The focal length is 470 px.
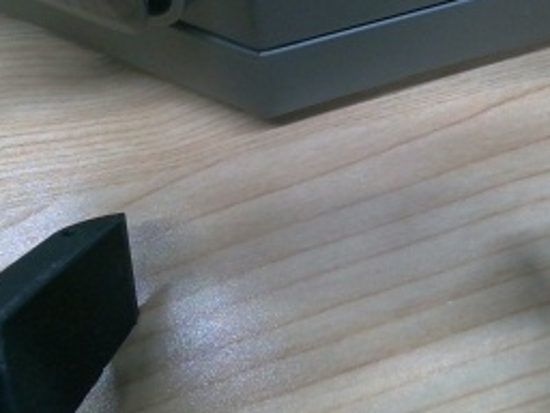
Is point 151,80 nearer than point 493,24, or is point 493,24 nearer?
point 493,24

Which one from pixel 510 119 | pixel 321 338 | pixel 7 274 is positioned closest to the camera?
pixel 7 274

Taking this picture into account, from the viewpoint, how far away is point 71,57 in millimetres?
123

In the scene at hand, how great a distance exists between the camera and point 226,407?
0.08 metres

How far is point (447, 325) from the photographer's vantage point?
85 mm

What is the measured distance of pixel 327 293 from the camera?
0.294ft

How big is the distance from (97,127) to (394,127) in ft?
0.23

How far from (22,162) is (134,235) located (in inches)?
1.33

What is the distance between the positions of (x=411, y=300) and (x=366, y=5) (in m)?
0.06

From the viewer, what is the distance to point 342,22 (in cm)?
8.2

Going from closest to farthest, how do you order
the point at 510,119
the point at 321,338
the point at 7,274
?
the point at 7,274 < the point at 321,338 < the point at 510,119

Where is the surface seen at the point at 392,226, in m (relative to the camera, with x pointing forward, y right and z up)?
(0.095, 0.024, -0.004)

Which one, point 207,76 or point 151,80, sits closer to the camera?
point 207,76

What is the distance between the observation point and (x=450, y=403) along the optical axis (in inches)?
3.11

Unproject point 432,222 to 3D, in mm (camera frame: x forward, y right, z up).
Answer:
(95, 33, -3)

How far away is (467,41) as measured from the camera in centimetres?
9.8

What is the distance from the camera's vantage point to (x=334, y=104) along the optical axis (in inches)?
4.37

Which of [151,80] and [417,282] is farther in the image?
[151,80]

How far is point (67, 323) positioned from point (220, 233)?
3.8 cm

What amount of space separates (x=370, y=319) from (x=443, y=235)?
2.4cm

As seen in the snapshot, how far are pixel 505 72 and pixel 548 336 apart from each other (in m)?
0.07

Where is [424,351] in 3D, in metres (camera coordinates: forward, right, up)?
(0.083, 0.027, -0.026)

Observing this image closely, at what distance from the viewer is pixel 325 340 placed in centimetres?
8.5
